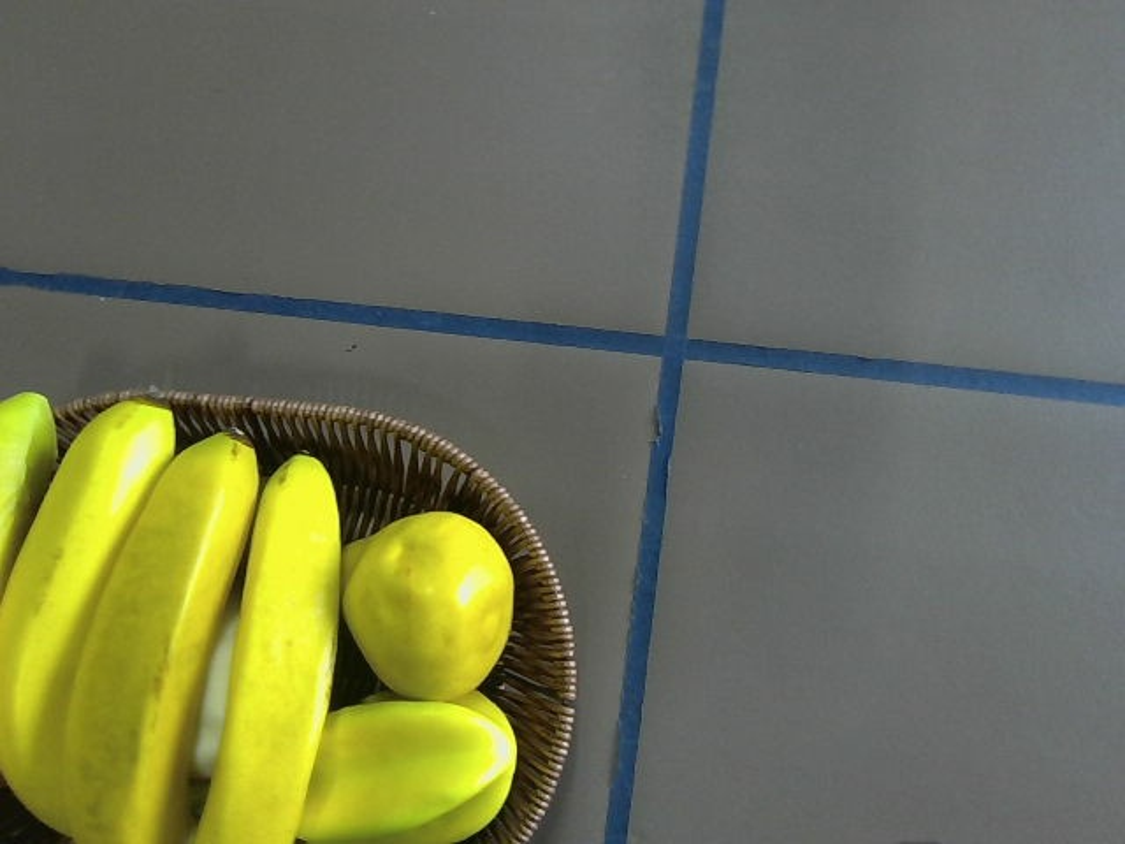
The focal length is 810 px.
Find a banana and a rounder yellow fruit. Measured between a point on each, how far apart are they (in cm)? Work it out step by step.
Banana: pixel (115, 458), depth ≈ 31.8 cm
Rounder yellow fruit: pixel (428, 596), depth ≈ 30.8 cm
Gap across the image ≈ 13.5 cm
Depth gap = 31.8 − 30.8 = 1.0 cm
Distance = √(gap across the image² + depth gap²) = √(13.5² + 1.0²) = 13.5 cm
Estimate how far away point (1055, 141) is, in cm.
38.0
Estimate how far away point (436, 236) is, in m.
0.41
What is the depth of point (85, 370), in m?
0.42
